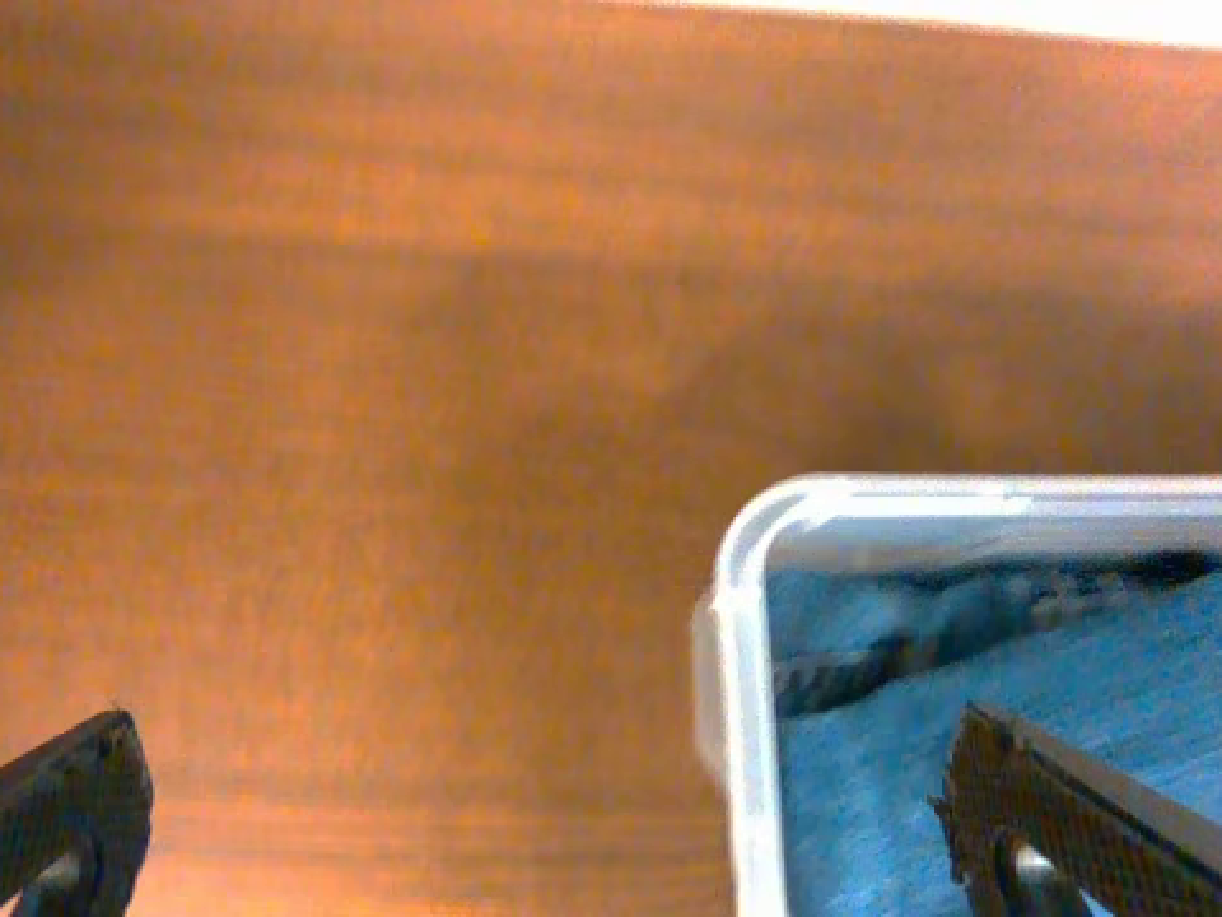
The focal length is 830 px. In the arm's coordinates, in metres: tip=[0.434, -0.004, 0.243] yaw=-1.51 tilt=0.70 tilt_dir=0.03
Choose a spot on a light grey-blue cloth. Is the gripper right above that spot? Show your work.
Light grey-blue cloth: pixel (1177, 683)
Spot straight below the gripper: (532, 691)
Offset right in the image ~ 0.179 m
Offset up in the image ~ 0.006 m
Image right, in the arm's axes = (cos(yaw), sin(yaw)) = (cos(-1.51), sin(-1.51)) = (0.061, -0.998)
Image up, in the arm's axes = (-sin(yaw), cos(yaw)) = (0.998, 0.061)
Move = offset right * image right + offset up * image up = 0.179 * (0.061, -0.998) + 0.006 * (0.998, 0.061) = (0.017, -0.178) m
Target = tip + move = (0.434, -0.004) + (0.017, -0.178) = (0.451, -0.182) m
Distance to move = sqrt(0.017**2 + (-0.178)**2) = 0.179 m
Lined up (within 0.02 m)? 0.179 >= 0.02, so no
